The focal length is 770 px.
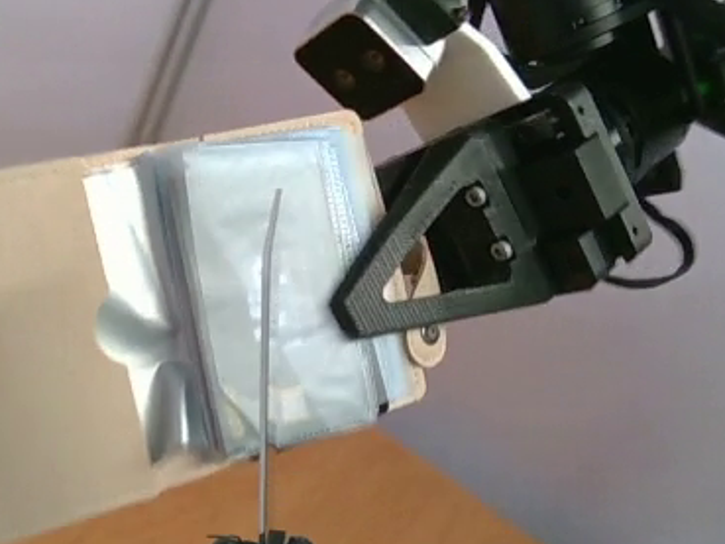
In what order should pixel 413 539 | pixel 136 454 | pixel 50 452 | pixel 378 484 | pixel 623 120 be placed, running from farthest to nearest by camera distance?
1. pixel 378 484
2. pixel 413 539
3. pixel 623 120
4. pixel 136 454
5. pixel 50 452

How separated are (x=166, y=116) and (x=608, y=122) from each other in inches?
26.86

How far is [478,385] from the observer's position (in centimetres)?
81.5

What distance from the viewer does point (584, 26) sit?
0.328 meters

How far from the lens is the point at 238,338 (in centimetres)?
23.3

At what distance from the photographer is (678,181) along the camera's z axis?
14.48 inches

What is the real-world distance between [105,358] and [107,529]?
34.8 cm

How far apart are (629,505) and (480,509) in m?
0.146

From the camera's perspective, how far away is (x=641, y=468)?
0.776 m

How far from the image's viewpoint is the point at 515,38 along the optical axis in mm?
343

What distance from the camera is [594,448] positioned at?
0.787 m

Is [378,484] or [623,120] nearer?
[623,120]

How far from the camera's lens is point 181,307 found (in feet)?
0.753

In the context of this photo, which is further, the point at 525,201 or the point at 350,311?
the point at 525,201

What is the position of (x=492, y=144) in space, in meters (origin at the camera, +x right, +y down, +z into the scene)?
(0.044, -0.044, 0.275)

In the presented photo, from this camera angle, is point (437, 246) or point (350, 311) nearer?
point (350, 311)

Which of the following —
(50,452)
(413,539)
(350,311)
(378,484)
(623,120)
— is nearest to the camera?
(50,452)

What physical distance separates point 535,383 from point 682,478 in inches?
6.22

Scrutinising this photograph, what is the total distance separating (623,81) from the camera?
0.340m

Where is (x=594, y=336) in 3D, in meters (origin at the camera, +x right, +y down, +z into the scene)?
(0.219, 0.063, 0.771)

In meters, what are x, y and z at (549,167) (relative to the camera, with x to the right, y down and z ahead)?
(0.063, -0.035, 0.275)

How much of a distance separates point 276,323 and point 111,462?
0.066m

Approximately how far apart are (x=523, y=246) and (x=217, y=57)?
2.197 ft
